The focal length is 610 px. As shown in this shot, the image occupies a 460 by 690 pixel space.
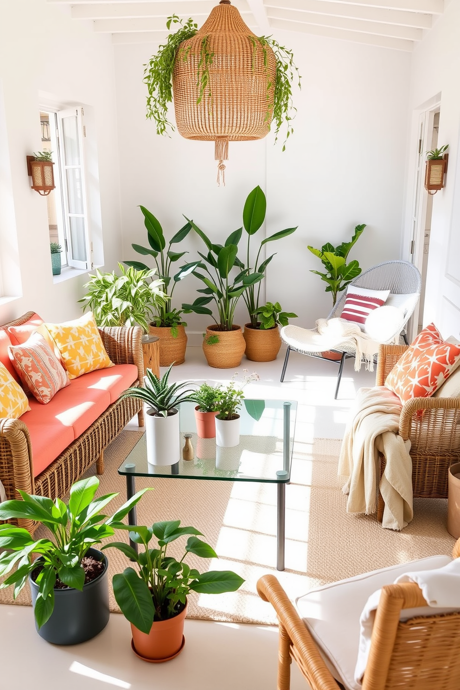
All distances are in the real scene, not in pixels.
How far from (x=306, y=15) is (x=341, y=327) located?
2.43 metres

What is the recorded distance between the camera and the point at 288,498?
3119 mm

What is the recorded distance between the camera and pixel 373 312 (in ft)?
16.0

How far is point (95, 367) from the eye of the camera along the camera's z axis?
3.75 m

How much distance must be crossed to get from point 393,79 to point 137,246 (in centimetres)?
270

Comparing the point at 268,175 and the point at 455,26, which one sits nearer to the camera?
the point at 455,26

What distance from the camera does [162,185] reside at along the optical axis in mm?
5844

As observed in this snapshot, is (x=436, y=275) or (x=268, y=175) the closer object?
(x=436, y=275)

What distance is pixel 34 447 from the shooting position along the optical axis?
2.62m

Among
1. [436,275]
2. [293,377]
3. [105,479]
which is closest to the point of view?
[105,479]

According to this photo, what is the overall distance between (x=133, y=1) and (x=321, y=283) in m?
2.91

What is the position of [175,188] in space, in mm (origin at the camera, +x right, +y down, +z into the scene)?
(-514, -1494, 5832)

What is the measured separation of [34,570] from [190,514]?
0.97 m

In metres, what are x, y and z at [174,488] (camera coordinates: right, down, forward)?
(-0.29, 0.75, 3.22)

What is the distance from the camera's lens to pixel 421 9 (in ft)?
12.8

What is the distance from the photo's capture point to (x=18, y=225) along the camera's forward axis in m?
3.80

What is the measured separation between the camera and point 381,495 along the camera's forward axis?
2.81 m

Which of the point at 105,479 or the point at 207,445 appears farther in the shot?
the point at 105,479

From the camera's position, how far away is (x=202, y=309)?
555cm

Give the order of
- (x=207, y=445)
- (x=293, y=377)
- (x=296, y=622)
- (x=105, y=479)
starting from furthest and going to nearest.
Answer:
(x=293, y=377) > (x=105, y=479) > (x=207, y=445) > (x=296, y=622)

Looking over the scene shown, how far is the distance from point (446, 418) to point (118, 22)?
4.20m

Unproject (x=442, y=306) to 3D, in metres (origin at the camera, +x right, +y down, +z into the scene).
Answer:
(1.38, -0.25, 3.97)

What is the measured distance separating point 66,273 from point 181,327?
3.67 feet
